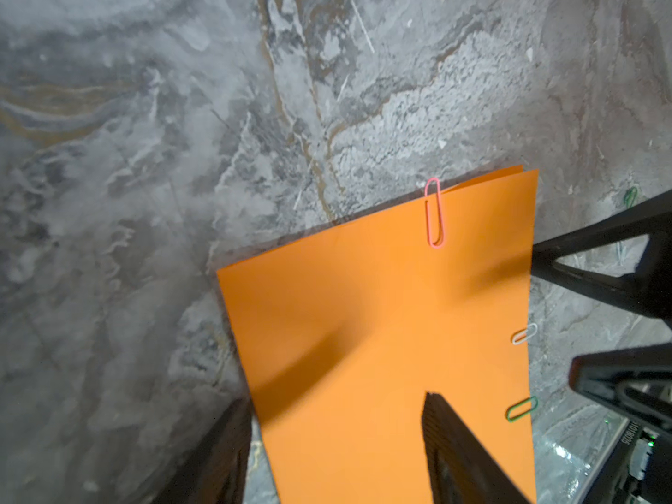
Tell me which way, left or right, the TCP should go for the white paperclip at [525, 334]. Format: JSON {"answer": "right"}
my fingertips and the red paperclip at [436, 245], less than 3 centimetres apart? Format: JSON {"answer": false}
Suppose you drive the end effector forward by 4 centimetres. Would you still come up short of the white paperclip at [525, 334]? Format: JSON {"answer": true}
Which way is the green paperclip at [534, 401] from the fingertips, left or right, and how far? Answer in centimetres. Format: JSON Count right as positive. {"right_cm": 13}
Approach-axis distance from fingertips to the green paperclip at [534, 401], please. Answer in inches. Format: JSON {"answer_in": 3}
